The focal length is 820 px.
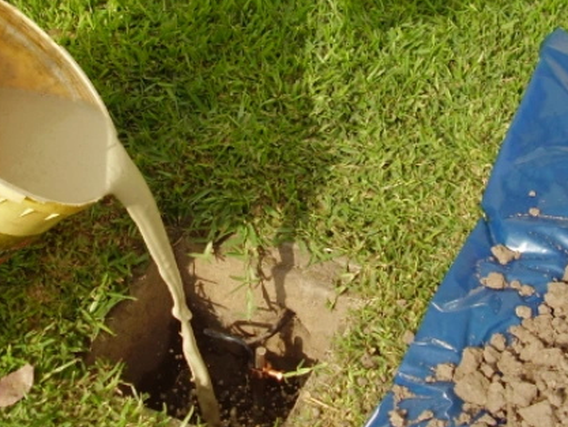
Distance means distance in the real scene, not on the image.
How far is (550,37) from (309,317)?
4.91 ft

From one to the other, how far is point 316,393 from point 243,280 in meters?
0.48

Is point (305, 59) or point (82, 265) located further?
point (305, 59)

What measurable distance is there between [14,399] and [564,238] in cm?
178

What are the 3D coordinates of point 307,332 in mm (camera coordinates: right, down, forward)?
(79, 404, 2819)

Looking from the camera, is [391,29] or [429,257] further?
[391,29]

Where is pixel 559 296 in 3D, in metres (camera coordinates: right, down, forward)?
(0.84, 0.25, 2.53)

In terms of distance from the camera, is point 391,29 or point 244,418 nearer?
point 244,418

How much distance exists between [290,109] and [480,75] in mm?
762

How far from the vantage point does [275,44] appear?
10.7ft

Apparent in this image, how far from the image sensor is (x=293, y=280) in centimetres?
273

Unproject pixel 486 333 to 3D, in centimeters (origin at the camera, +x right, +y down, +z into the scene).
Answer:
(61, 36, 250)

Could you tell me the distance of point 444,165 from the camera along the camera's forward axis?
2.95m

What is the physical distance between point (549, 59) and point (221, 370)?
1703mm

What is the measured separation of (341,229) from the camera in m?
2.79

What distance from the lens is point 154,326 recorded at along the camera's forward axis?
2872 millimetres

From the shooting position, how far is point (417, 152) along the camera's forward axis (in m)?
2.99

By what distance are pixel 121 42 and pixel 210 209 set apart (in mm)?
859

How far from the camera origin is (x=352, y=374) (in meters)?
2.48

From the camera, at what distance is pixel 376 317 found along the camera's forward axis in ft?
8.52

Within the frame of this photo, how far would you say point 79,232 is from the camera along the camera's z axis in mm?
2755
